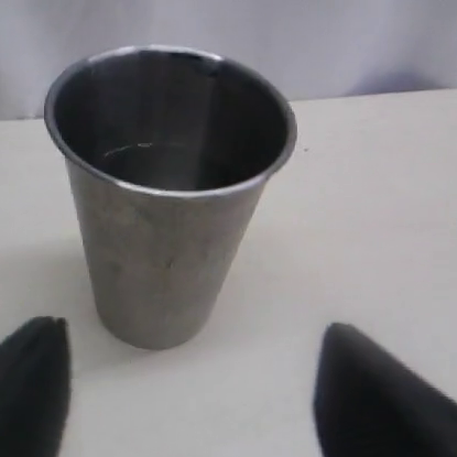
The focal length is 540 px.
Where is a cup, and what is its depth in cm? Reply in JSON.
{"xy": [172, 137], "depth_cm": 24.5}
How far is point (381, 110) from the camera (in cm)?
44.0
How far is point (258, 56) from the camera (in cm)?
40.1
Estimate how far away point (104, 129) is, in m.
0.227
